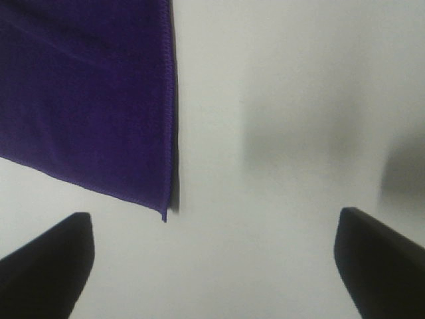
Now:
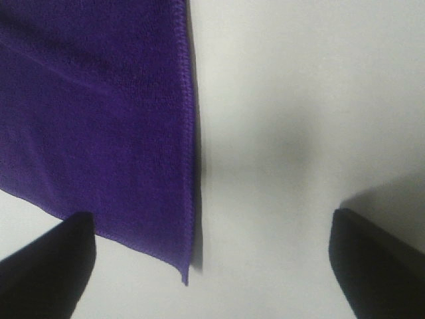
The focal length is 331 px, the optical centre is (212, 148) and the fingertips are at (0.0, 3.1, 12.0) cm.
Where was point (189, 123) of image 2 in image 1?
[170, 89]
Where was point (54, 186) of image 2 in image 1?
[58, 151]
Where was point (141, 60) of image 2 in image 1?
[134, 40]
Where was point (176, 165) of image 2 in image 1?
[159, 124]
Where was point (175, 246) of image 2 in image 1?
[157, 192]
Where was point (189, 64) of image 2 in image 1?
[170, 42]
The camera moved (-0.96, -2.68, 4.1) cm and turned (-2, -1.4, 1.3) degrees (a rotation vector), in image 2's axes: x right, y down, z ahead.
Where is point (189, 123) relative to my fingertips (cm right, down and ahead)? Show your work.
In image 1: (170, 89)
Lens distortion: small
Corrected for the turn = (170, 89) rotated by (2, 1.4, -1.3) degrees = (176, 78)
Shift in y = 78 - 123 = -45 px
Pixels from centre = 78 - 148 = -70 px
Depth = (focal length · move down - pixels from centre · move ahead) / shift = (331 · (-2.68) - (-70) · 4.1) / (-45) = (-887.08 - (-287)) / (-45) = -600.08 / (-45) = 13.3 cm
Right of the camera = (x - centre x) · depth / focal length = (189 - 212) · 13.3 / 331 = -0.9 cm
Down from the camera = (y - centre y) · depth / focal length = (123 - 148) · 13.3 / 331 = -1.0 cm
Offset = (right, down, depth) - fingertips = (-0.9, -1.0, 13.3) - (0.0, 3.1, 12.0) = (-0.9, -4.1, 1.3) cm
Between the fingers? no
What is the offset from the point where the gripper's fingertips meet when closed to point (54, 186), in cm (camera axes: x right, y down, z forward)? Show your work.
In image 1: (58, 151)
Lens distortion: small
Corrected for the turn = (58, 151) rotated by (2, 1.4, -1.3) degrees = (68, 143)
Shift in y = 143 - 186 = -43 px
Pixels from centre = 143 - 148 = -5 px
Depth = (focal length · move down - pixels from centre · move ahead) / shift = (331 · (-2.68) - (-5) · 4.1) / (-43) = (-887.08 - (-20.5)) / (-43) = -866.58 / (-43) = 20.2 cm
Right of the camera = (x - centre x) · depth / focal length = (54 - 212) · 20.2 / 331 = -9.6 cm
Down from the camera = (y - centre y) · depth / focal length = (186 - 148) · 20.2 / 331 = 2.3 cm
Offset = (right, down, depth) - fingertips = (-9.6, 2.3, 20.2) - (0.0, 3.1, 12.0) = (-9.6, -0.8, 8.2) cm
Between the fingers? no
